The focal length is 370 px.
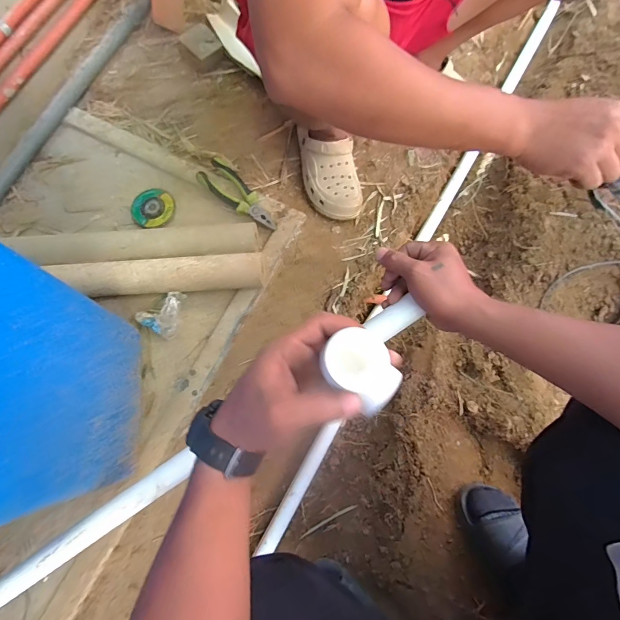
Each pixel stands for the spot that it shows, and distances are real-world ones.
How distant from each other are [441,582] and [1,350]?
2.282 feet

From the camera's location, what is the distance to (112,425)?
1.723 feet

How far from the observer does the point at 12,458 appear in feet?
1.139

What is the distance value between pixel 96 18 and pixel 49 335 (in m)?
0.855

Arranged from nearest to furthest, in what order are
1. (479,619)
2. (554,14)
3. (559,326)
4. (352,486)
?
1. (559,326)
2. (479,619)
3. (352,486)
4. (554,14)

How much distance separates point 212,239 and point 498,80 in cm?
94.2

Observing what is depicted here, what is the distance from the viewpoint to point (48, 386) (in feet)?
1.328

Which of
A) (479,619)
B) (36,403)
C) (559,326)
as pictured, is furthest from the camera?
(479,619)

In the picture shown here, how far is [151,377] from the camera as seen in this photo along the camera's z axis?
2.164 feet

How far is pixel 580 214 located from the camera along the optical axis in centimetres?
78.4

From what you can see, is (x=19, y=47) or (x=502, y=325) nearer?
(x=502, y=325)

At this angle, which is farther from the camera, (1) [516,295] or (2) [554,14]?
(2) [554,14]

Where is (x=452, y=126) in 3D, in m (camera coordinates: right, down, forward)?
(0.150, -0.193, 0.392)

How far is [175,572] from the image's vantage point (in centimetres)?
27.4

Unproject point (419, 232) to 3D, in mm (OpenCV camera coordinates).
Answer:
(278, -198, 943)

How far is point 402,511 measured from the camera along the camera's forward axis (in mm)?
641

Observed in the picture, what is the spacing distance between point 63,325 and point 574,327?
550 millimetres

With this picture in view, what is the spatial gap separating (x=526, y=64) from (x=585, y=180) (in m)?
0.977

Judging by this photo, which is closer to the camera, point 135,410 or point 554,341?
point 554,341

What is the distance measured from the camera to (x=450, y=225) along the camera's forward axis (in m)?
0.947

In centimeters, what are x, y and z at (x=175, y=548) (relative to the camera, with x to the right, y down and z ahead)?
(-10.1, 18.1, 28.1)

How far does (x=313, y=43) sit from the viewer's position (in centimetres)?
35.4

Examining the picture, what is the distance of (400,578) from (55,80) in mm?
1219
